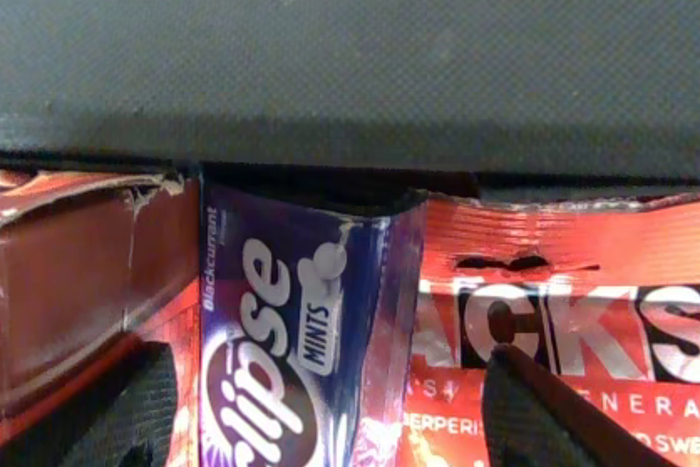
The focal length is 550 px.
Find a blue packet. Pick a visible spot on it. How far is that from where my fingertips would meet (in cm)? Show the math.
Where the fingertips would meet: at (318, 372), depth ≈ 9.5 cm
Blue packet: at (310, 263), depth ≈ 8.2 cm
Forward = object depth - fingertip depth = 8.2 - 9.5 = -1.3 cm
Right of the fingertips ≈ -0.1 cm
Down from the fingertips ≈ -2.1 cm
Total distance = sqrt(forward^2 + right^2 + down^2) = sqrt((-1.3)^2 + (-0.1)^2 + (-2.1)^2) = 2.5 cm
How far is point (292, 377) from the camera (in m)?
0.089
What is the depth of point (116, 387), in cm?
7.7
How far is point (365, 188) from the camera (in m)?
0.084
